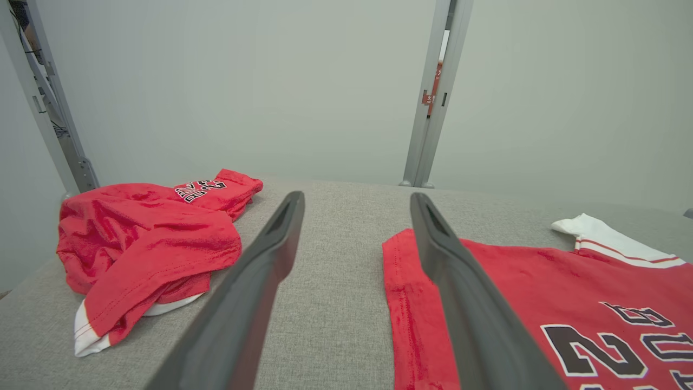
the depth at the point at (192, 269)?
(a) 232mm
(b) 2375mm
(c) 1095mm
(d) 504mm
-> a
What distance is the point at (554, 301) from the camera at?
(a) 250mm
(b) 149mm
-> a
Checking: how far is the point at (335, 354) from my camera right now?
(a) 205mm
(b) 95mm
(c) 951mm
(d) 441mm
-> a
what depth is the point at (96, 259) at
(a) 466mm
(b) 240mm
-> b
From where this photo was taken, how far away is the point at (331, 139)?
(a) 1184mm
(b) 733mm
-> b
